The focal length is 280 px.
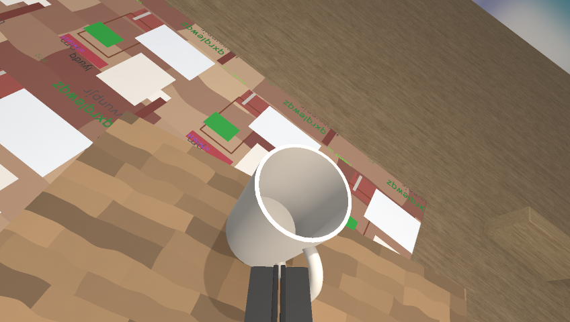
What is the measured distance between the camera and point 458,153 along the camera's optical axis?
73.95 inches

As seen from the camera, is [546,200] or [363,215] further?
[546,200]

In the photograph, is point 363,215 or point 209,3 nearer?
point 363,215

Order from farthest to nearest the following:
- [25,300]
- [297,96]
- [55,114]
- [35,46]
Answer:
1. [297,96]
2. [35,46]
3. [55,114]
4. [25,300]

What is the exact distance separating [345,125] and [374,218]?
1312mm

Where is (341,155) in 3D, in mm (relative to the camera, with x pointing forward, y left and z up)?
(392, -80, 7)

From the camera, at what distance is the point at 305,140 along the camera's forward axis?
1.253ft

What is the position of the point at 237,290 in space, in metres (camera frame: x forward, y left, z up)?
(0.263, 0.044, -0.122)

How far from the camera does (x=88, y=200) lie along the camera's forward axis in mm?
254

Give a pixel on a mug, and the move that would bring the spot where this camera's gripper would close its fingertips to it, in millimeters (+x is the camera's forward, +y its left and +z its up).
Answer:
[295, 205], offset (158, -14, 11)

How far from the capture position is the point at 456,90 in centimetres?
228.9

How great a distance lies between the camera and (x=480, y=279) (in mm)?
1427

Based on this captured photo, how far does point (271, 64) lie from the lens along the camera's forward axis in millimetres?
1642

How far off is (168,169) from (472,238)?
1.752 m

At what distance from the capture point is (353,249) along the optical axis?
0.327 m

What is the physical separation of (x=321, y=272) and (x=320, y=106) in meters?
1.483

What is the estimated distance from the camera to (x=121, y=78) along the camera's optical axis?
1.071 ft

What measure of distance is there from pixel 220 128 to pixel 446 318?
35.0 centimetres
